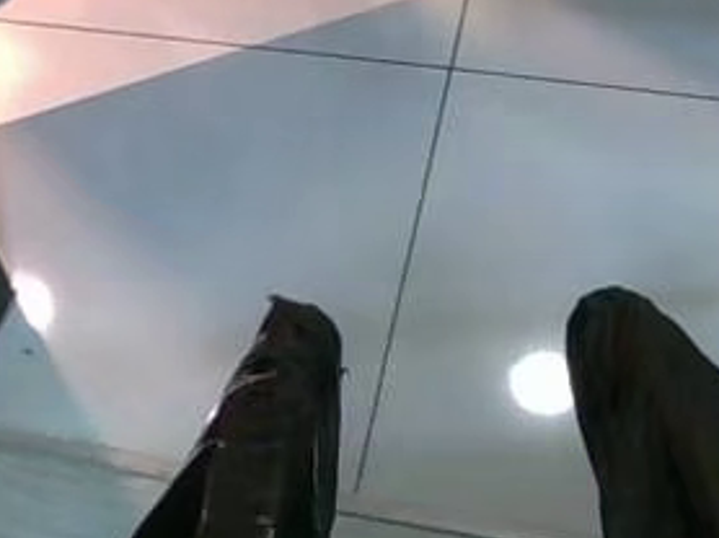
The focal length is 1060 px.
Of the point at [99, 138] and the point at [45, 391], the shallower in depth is the point at [45, 391].
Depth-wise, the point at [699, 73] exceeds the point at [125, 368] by 177 mm.
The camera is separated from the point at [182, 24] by 1134 mm.
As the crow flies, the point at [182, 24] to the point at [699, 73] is 545 mm.
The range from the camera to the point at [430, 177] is 999 mm.
